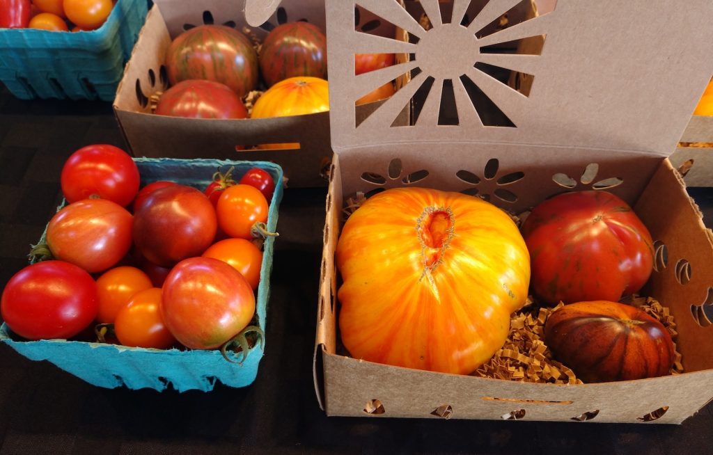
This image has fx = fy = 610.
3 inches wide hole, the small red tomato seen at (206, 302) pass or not Yes.
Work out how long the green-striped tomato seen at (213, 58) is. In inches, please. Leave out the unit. 3.2
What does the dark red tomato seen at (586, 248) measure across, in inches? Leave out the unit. 3.1
